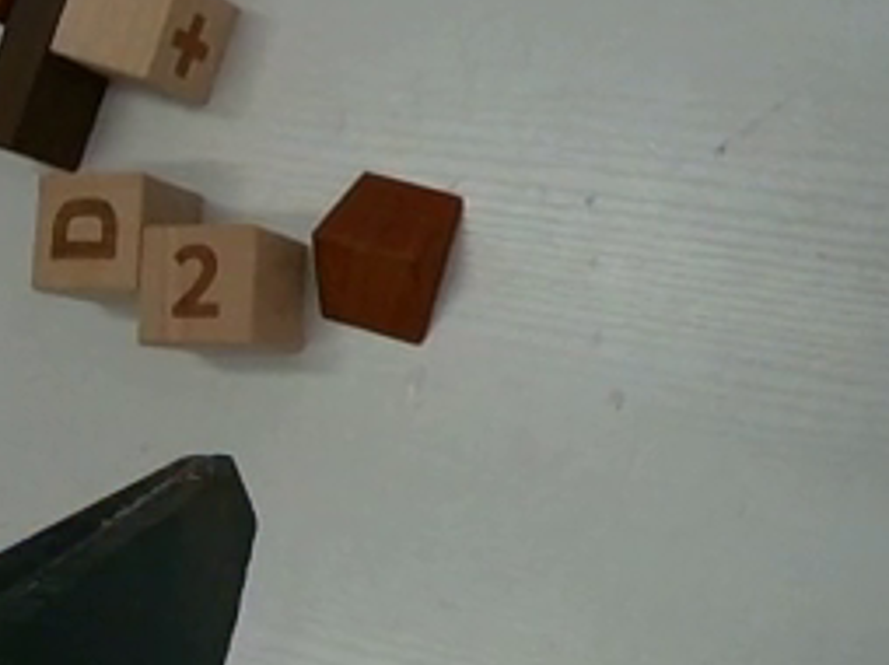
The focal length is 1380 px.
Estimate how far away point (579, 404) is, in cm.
34.7
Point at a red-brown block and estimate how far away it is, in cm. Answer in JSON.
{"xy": [390, 232], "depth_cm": 34.3}
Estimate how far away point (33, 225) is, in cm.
37.8
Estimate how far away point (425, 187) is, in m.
0.359
